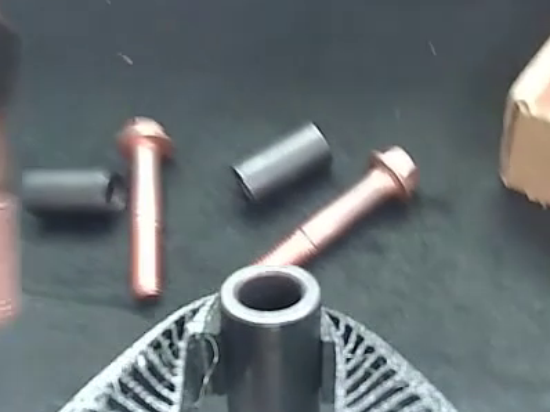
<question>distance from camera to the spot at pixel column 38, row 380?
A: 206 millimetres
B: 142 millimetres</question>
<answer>A</answer>
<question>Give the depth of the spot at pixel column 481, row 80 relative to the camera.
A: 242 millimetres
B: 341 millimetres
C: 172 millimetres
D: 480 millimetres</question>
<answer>A</answer>
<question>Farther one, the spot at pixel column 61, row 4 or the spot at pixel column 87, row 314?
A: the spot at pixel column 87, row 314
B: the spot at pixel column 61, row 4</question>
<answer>B</answer>
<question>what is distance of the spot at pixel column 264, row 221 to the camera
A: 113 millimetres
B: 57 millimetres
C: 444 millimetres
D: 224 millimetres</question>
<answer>D</answer>
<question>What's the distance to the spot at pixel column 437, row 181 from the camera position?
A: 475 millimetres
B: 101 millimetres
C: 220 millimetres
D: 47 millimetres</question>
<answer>C</answer>
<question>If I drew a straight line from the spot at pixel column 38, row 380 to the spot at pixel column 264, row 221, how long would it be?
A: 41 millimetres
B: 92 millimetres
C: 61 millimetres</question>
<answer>B</answer>
